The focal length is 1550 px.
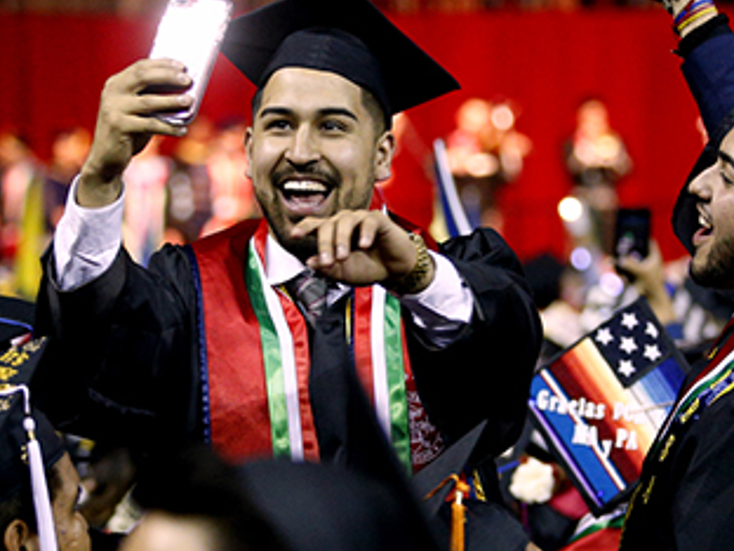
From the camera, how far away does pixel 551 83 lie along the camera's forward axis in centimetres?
1553

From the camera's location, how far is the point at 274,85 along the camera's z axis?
9.19 ft

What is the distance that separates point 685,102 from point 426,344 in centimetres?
1349

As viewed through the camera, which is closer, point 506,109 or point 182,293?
point 182,293

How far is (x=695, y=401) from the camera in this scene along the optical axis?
2805 mm

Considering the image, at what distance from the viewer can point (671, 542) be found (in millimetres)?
2617

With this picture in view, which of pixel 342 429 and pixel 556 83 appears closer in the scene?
pixel 342 429

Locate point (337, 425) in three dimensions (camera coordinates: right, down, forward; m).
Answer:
(-0.05, 0.26, 2.65)

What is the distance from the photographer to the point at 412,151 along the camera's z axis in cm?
1500

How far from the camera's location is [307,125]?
274cm

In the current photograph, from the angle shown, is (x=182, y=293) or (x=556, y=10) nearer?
(x=182, y=293)

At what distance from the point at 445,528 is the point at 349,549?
3.21 ft

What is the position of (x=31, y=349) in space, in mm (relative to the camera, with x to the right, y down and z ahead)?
(-503, 112, 2370)

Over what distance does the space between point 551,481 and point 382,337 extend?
4.47 feet

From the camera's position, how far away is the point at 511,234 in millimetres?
15147

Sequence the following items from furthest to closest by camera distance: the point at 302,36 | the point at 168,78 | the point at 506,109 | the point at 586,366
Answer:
the point at 506,109
the point at 586,366
the point at 302,36
the point at 168,78

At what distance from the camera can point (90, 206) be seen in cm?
242

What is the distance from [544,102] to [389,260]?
13383 millimetres

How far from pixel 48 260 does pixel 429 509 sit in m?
0.73

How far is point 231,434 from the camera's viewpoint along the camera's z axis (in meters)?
2.65

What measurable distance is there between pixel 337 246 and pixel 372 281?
16 cm

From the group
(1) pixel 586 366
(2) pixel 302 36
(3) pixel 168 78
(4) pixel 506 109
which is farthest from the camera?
(4) pixel 506 109

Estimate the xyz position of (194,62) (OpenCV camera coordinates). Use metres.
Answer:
(-0.27, -0.33, 2.48)
